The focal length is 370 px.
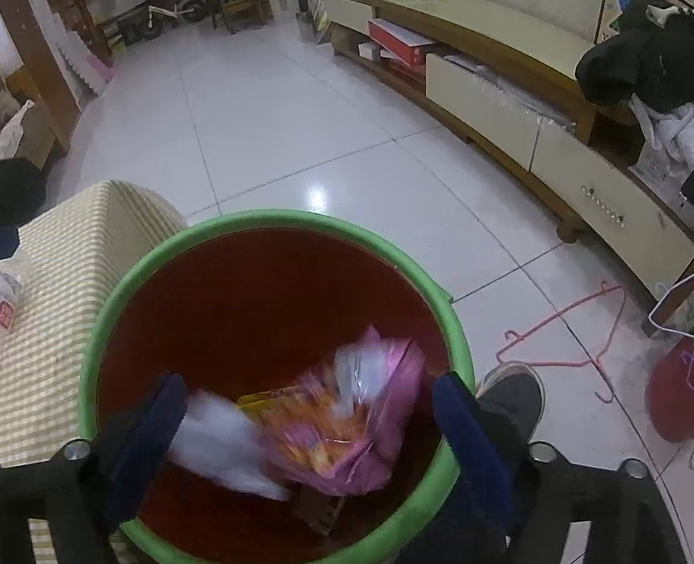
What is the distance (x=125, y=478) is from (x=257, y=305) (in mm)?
250

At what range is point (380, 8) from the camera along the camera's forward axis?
3.546 ft

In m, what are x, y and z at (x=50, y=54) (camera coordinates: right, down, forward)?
(-1.815, -1.463, 1.399)

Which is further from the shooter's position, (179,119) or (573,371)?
(179,119)

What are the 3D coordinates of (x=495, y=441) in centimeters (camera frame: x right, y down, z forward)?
(3.7, 3.8, 7.9)

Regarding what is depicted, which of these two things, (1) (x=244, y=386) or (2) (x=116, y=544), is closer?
(2) (x=116, y=544)

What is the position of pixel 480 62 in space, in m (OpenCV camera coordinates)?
(0.405, -0.631, 0.883)

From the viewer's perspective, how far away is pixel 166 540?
0.14m

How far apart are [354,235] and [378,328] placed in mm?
86

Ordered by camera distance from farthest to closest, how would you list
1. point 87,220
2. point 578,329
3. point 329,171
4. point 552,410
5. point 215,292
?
point 329,171
point 578,329
point 552,410
point 87,220
point 215,292

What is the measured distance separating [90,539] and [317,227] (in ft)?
0.77

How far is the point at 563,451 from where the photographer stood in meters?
0.54

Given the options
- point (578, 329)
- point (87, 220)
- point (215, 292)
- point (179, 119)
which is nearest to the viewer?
point (215, 292)

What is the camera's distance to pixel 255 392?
371mm

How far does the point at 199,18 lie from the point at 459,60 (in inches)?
143.35

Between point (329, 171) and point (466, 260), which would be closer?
point (466, 260)

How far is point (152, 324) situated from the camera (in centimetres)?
24.6

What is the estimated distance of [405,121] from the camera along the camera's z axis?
1.19 meters

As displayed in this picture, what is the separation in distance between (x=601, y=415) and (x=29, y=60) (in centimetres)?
264.0

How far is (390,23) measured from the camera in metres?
1.09

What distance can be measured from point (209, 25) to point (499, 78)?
3.21 meters

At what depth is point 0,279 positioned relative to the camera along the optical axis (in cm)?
23.8

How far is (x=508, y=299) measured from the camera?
0.75 metres
